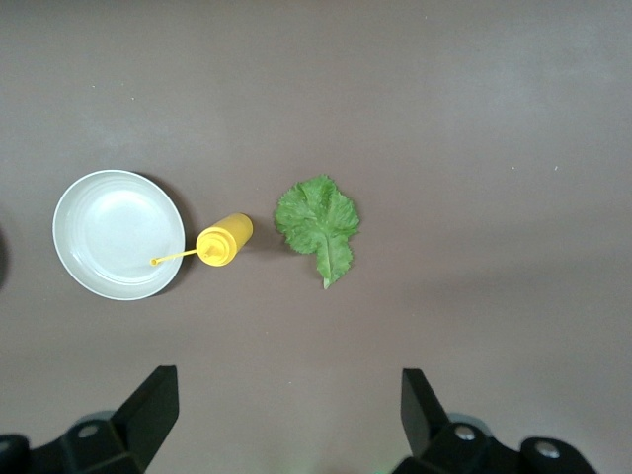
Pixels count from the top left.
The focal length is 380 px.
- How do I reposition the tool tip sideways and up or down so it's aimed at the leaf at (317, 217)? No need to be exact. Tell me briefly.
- 1 cm right and 4 cm up in the gripper's frame.
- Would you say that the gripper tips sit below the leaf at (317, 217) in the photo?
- Yes.
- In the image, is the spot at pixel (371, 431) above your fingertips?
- No.
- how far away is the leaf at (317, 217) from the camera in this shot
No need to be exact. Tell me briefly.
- 57 cm, roughly.
